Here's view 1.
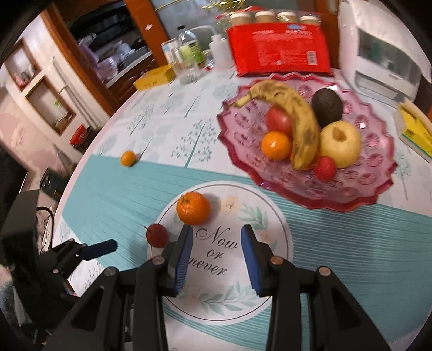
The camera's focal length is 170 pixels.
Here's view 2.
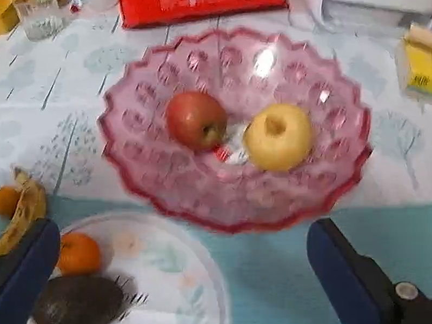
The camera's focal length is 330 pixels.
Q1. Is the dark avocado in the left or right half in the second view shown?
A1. left

